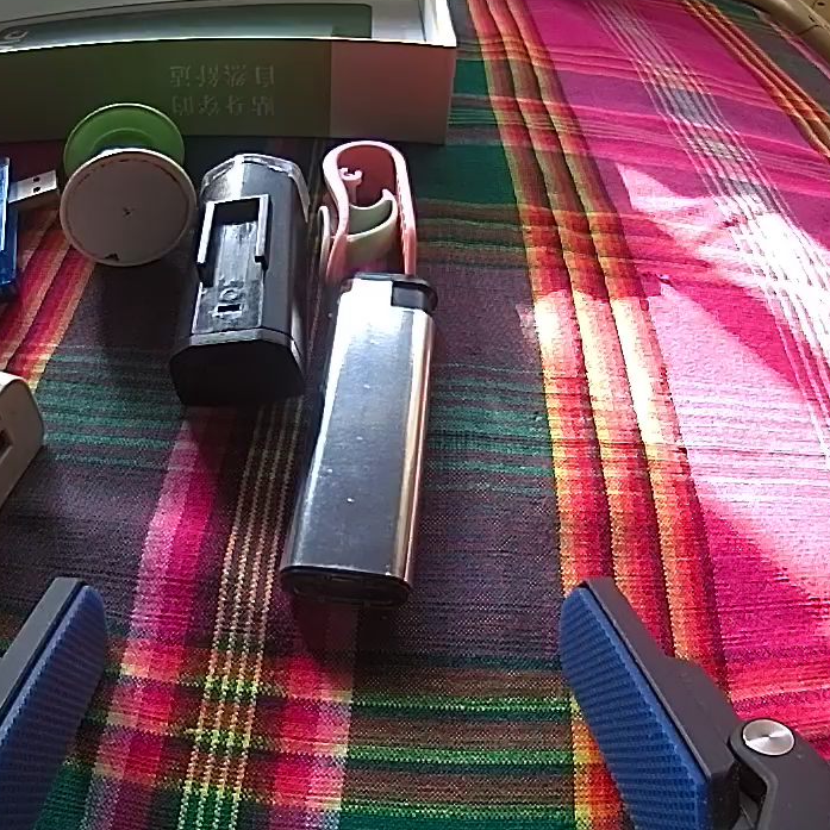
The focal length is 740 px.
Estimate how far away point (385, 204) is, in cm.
18.2
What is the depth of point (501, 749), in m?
0.106
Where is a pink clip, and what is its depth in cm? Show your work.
Pixel: (368, 222)
Edges: (322, 213), (415, 213)
Size in pixels = 415 − 322 = 93 px
Physical size ≈ 2.3 cm
Distance from the camera = focal length × physical size / size in pixels = 740 × 2.3 / 93 = 18.3 cm
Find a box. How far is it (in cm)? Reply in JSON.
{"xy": [229, 60], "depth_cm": 20.7}
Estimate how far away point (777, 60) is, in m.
0.315
